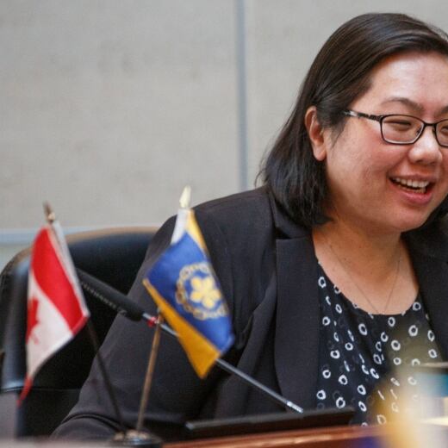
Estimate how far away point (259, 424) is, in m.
4.557
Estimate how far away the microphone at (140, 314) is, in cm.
476.4
